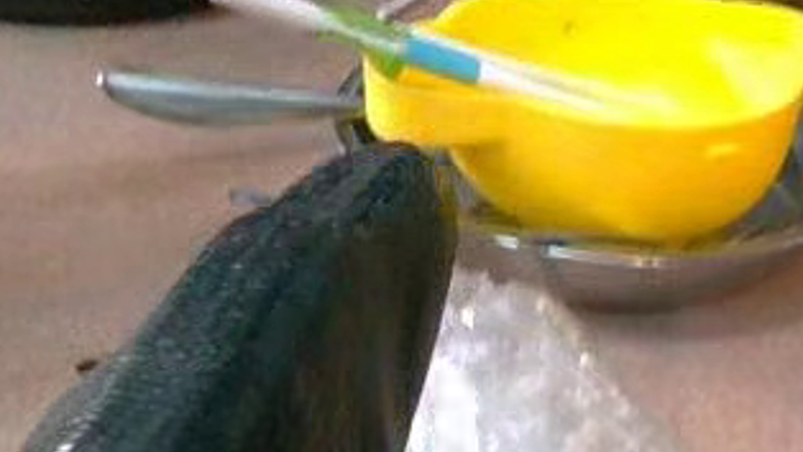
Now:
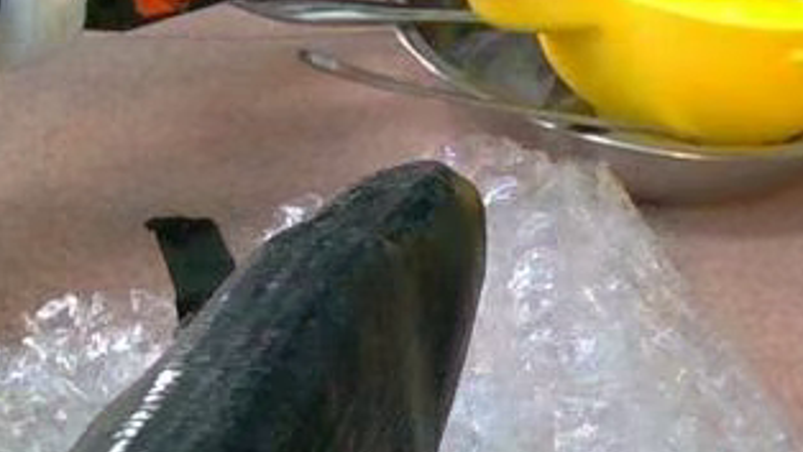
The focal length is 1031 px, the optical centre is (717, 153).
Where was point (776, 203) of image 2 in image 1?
[744, 297]
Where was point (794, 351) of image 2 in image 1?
out of view
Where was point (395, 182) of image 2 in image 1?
on the gripper
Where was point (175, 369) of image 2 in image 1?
on the gripper
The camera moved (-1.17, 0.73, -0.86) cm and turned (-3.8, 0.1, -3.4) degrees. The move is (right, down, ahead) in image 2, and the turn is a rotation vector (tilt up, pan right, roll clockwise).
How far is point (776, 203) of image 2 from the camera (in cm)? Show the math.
Match in image 1: (744, 297)
Lens distortion: small
Corrected for the turn = (744, 297) rotated by (3.8, -0.1, 3.4) degrees = (736, 229)
Disparity in x = 736 - 776 = -40 px
Pixels from centre = 736 - 717 = 19 px
Depth = (focal length × move right - pixels from centre × move ahead) / disparity = (1031 × (-1.17) - 19 × (-0.86)) / (-40) = (-1206.27 - (-16.34)) / (-40) = -1189.93 / (-40) = 29.7 cm
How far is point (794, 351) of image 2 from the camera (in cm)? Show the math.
Match in image 1: out of view, so can't triangulate
Depth by eye ≈ 24.6 cm
